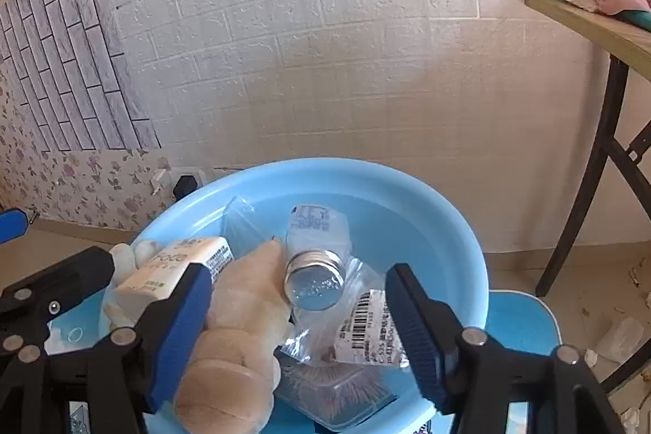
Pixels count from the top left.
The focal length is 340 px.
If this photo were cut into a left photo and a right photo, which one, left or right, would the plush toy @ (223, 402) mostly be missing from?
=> right
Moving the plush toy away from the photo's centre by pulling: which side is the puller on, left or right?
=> left
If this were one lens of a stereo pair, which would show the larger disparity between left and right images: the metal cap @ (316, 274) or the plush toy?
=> the plush toy
